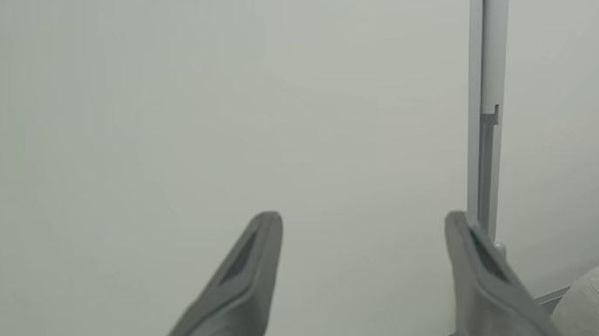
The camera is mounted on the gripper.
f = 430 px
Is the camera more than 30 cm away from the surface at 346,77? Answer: Yes.
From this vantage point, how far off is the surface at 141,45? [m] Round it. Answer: 0.50 m.
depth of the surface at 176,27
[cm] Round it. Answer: 51 cm.
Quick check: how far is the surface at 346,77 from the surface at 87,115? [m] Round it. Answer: 0.31 m.
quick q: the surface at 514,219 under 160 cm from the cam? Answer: Yes.
